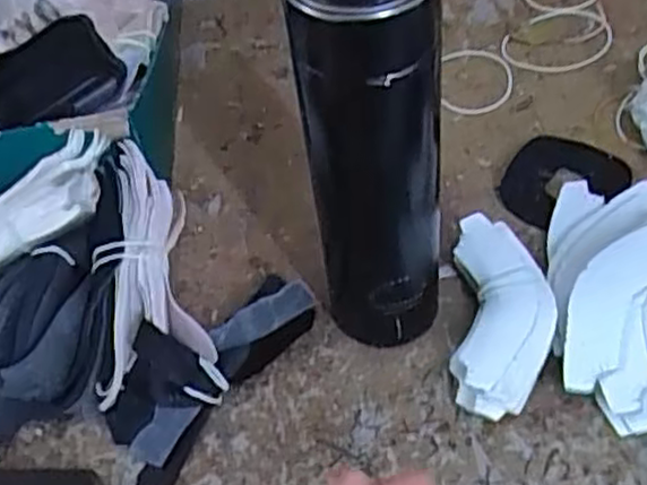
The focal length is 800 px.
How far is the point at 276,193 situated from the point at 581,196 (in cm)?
20.1

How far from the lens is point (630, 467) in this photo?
40.0 cm

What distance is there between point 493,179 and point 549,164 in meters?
0.038

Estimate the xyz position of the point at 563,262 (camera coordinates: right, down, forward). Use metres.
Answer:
(0.142, 0.012, 0.468)

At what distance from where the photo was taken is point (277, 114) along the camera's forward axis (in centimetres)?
61.0

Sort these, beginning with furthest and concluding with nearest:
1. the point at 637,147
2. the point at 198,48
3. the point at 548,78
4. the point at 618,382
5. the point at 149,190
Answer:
1. the point at 198,48
2. the point at 548,78
3. the point at 637,147
4. the point at 149,190
5. the point at 618,382

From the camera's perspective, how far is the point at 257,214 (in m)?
0.541

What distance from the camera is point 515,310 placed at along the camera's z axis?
1.438ft

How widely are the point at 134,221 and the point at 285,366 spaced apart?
11.9 cm

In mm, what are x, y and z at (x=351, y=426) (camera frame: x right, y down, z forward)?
(15, 100, 433)

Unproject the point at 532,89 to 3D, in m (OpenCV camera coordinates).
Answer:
(0.157, -0.115, 0.595)

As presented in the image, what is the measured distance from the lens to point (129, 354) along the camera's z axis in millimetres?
428

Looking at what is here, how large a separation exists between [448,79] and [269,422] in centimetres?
30.6

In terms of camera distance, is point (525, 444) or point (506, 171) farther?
point (506, 171)

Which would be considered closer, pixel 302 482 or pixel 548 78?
pixel 302 482

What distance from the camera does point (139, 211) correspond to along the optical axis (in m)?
0.450

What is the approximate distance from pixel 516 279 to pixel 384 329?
81 mm

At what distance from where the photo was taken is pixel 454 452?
16.39 inches

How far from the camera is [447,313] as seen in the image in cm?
47.3

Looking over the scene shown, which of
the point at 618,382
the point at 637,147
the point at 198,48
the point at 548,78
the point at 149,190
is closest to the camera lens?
the point at 618,382

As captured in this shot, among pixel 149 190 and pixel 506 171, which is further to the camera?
pixel 506 171

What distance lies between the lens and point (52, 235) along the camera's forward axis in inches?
17.91

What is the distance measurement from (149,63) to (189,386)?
0.699 ft
